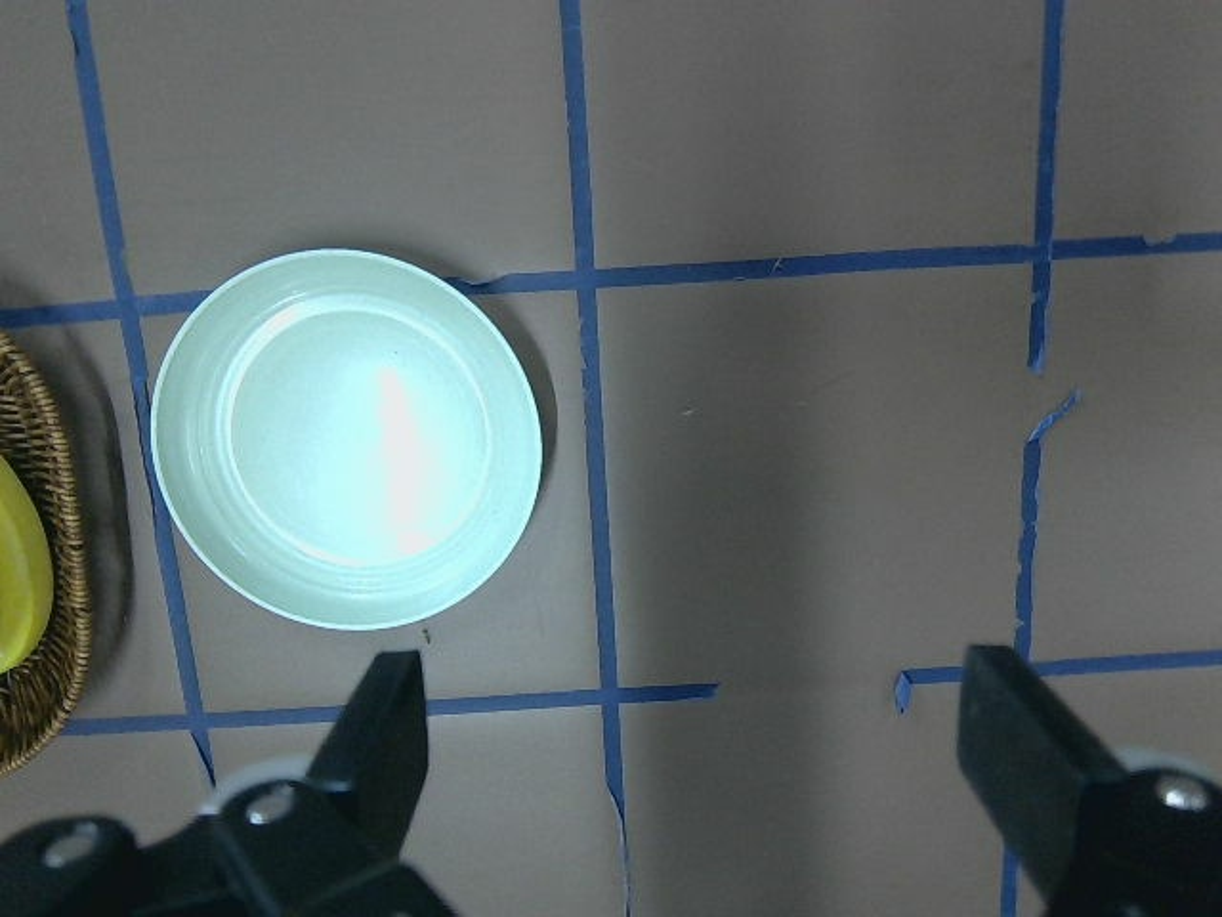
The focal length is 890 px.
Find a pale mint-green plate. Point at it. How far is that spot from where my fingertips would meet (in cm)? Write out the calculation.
Where the fingertips would meet: pixel (691, 672), depth ≈ 15.9 cm
Pale mint-green plate: pixel (350, 449), depth ≈ 47.6 cm
Forward = object depth − fingertip depth = 47.6 − 15.9 = 31.7 cm
Right of the fingertips ≈ -15.8 cm
Down from the fingertips ≈ -4.1 cm
Distance = √(forward² + right² + down²) = √(31.7² + (-15.8)² + (-4.1)²) = 35.7 cm
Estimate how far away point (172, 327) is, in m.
0.46
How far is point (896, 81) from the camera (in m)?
0.45
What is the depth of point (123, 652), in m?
0.50
